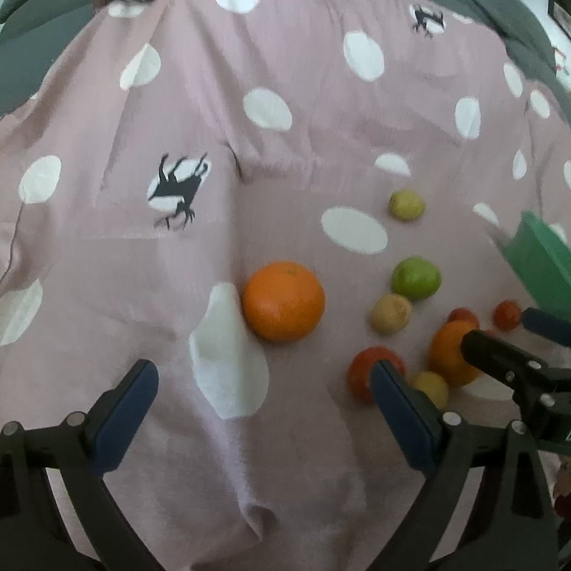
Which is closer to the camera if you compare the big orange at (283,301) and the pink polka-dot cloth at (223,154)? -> big orange
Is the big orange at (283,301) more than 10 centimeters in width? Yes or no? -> No.
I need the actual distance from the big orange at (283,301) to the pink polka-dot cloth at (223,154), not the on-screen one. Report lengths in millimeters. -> 179
